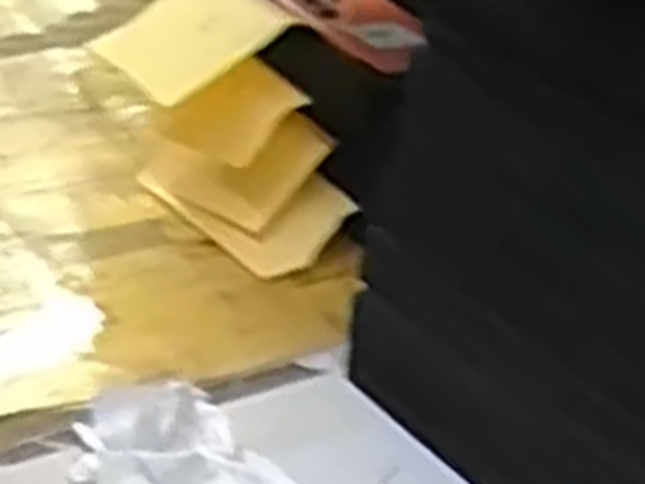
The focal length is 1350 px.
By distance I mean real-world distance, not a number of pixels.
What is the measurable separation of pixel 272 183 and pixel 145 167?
10.5 centimetres

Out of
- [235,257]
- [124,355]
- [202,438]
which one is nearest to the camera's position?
[202,438]

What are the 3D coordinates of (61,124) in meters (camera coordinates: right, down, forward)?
(-0.187, -0.084, 0.966)

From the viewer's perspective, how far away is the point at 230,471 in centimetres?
64.8

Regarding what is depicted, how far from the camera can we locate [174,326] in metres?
0.795

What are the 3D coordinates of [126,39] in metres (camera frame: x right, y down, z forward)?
(-0.129, -0.133, 0.890)

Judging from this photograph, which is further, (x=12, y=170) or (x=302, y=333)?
(x=12, y=170)

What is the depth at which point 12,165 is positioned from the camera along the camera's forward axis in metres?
0.915

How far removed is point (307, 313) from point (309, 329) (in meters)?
0.012

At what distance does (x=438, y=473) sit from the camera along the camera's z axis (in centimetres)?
66.7

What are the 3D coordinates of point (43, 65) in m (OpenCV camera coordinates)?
(-0.218, -0.138, 1.053)

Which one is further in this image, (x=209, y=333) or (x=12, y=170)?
(x=12, y=170)

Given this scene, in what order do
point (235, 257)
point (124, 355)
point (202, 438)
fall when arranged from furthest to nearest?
point (235, 257) → point (124, 355) → point (202, 438)

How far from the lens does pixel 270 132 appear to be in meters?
0.853

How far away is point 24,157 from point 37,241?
11.5 centimetres

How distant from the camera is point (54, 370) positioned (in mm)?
759

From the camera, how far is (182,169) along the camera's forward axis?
0.865m

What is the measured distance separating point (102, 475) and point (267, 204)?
277 mm

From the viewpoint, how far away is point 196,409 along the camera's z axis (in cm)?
67.5

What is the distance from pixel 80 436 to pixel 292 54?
0.299 m

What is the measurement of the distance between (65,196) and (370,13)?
9.97 inches

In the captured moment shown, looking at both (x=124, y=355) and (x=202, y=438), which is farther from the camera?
(x=124, y=355)

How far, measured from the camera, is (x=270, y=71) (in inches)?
32.97
